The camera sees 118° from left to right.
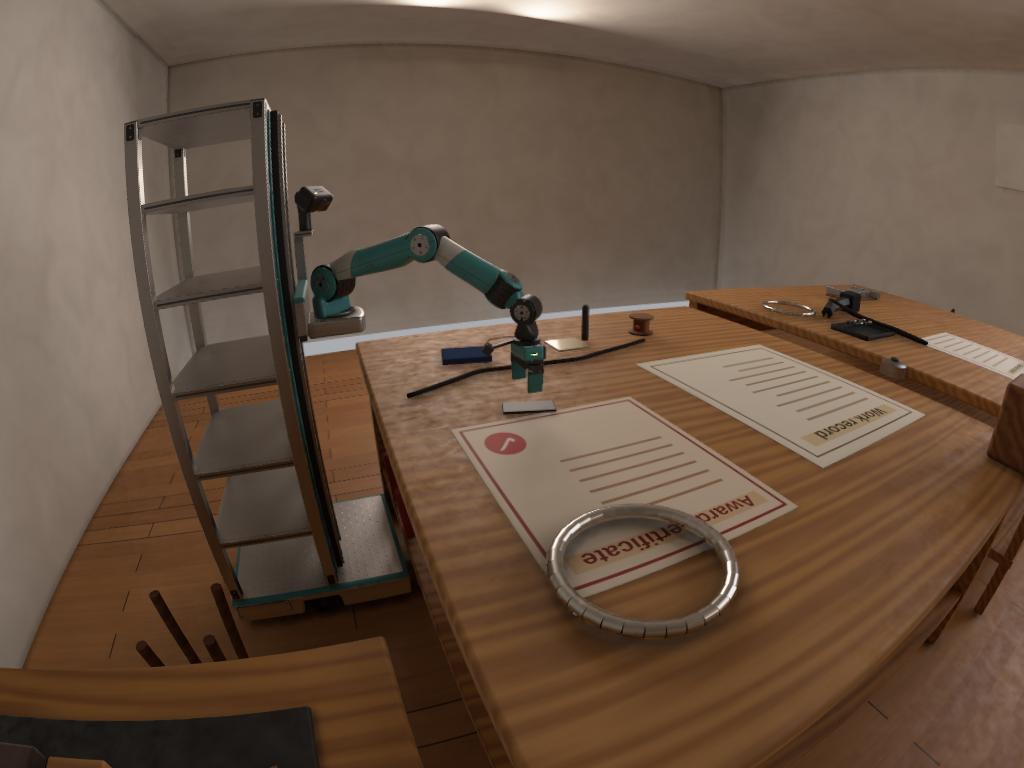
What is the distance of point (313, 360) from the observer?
171.06 inches

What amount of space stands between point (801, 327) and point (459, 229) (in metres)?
3.888

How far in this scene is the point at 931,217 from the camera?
11.350 feet

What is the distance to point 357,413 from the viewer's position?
127.44 inches

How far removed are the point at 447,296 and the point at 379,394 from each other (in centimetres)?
403.4

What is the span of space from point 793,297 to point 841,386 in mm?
1557

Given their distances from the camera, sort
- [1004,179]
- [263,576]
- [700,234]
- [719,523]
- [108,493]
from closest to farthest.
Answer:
1. [719,523]
2. [263,576]
3. [108,493]
4. [1004,179]
5. [700,234]

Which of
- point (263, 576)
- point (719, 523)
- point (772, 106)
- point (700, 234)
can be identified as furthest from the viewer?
point (700, 234)

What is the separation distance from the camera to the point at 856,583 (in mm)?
629

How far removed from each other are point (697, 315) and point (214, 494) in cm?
265.9

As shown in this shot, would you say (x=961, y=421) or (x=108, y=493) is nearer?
(x=961, y=421)

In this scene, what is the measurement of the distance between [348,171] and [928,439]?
499.3cm

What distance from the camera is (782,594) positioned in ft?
2.096

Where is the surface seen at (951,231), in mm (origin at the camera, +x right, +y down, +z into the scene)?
(4213, -1462, 3283)

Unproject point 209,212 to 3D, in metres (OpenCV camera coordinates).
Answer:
(-2.987, -1.694, 4.079)

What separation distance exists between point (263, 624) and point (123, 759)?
1.227 meters

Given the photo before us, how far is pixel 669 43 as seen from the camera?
161.81 inches

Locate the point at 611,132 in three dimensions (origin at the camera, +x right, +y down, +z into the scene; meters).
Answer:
(1.191, -3.010, 5.348)

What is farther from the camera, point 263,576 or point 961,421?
point 263,576

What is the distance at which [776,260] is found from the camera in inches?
219.45

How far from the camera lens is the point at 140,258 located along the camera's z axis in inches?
39.73

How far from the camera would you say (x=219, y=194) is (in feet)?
3.434

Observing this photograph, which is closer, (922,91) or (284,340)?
(284,340)
